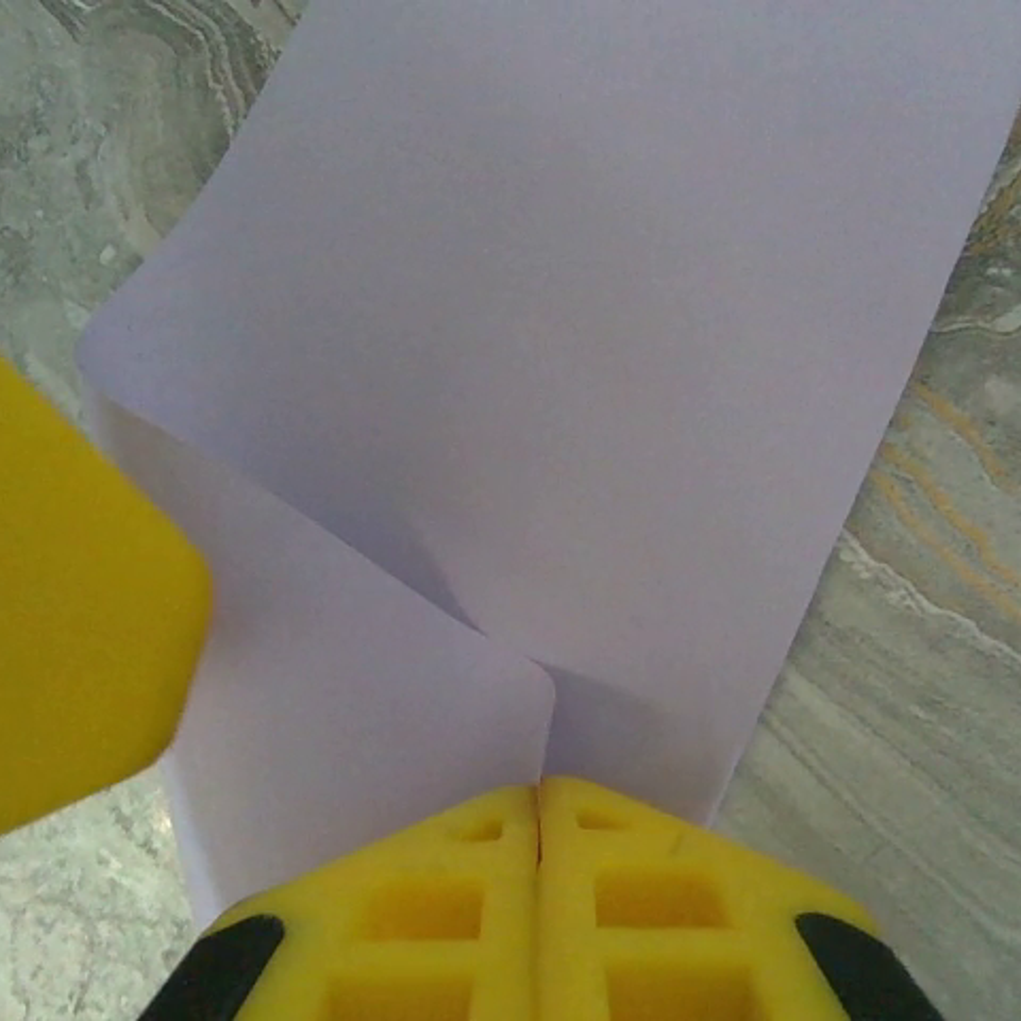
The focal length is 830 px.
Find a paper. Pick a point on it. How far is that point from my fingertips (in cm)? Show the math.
Where the fingertips would meet: pixel (539, 826), depth ≈ 9.3 cm
Paper: pixel (549, 292), depth ≈ 10.7 cm
Forward = object depth - fingertip depth = 10.7 - 9.3 = 1.4 cm
Right of the fingertips ≈ 0.1 cm
Down from the fingertips ≈ -6.4 cm
Distance = √(forward² + right² + down²) = √(1.4² + 0.1² + (-6.4)²) = 6.6 cm
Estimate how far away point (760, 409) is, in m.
0.100
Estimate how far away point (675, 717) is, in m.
0.096
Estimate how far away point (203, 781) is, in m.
0.104
